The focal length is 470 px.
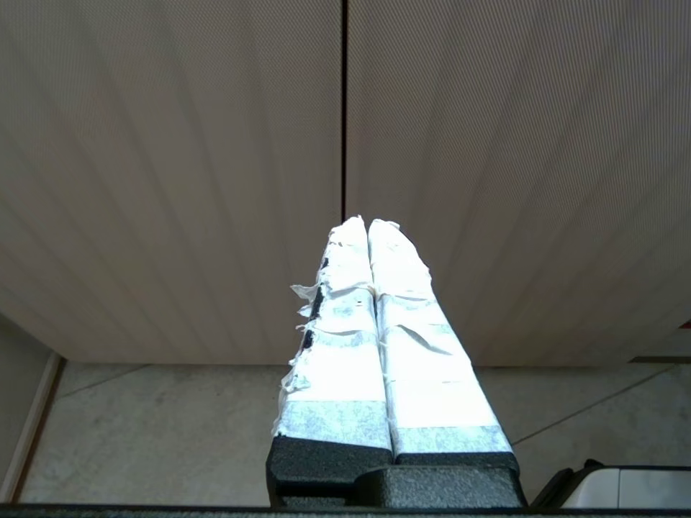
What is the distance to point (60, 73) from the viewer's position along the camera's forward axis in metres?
0.269

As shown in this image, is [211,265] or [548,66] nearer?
[548,66]

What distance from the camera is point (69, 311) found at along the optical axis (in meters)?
0.544

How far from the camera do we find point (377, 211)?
1.247 ft

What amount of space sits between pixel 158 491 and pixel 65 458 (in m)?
0.156

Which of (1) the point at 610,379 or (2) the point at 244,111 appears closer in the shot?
(2) the point at 244,111

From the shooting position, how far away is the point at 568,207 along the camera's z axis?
38.0 centimetres

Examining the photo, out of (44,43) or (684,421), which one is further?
(684,421)

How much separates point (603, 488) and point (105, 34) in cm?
52.3

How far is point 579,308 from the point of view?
1.773 ft

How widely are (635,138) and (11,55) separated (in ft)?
1.275

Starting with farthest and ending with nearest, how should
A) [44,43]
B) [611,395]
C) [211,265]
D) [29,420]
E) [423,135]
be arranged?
1. [611,395]
2. [29,420]
3. [211,265]
4. [423,135]
5. [44,43]

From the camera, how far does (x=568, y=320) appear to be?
568mm

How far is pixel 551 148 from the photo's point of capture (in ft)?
1.061

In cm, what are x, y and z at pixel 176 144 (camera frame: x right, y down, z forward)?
(-11.5, -7.8, 31.7)

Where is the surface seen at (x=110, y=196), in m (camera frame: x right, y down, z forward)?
(-0.186, -0.049, 0.363)

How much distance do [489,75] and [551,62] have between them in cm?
3.4

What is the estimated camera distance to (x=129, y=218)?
0.387 meters

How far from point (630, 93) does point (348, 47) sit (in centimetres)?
17.1

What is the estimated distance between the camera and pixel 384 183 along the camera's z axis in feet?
1.152

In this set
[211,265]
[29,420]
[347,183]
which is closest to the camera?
[347,183]

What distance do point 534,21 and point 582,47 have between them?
0.115ft

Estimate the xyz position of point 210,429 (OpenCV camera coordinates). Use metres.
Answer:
(-0.205, 0.259, 0.699)
